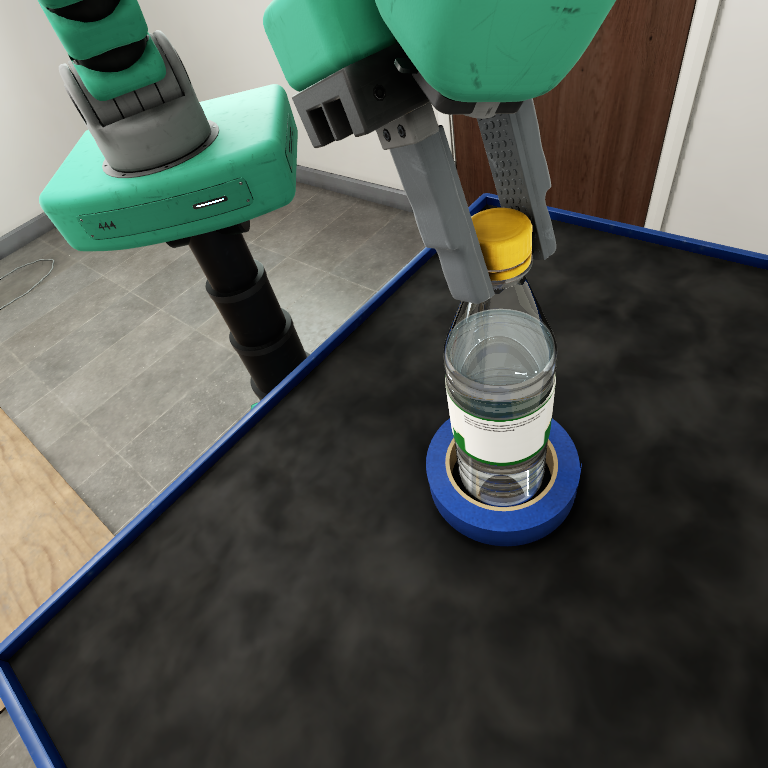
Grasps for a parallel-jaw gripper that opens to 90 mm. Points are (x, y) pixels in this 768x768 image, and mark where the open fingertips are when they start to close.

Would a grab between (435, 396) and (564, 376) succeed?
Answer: Yes

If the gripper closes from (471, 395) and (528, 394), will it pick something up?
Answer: No

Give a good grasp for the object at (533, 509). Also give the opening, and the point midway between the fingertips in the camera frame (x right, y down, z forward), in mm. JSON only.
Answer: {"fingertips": [[429, 390], [572, 388]], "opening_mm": 83, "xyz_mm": [69, 3, 302]}

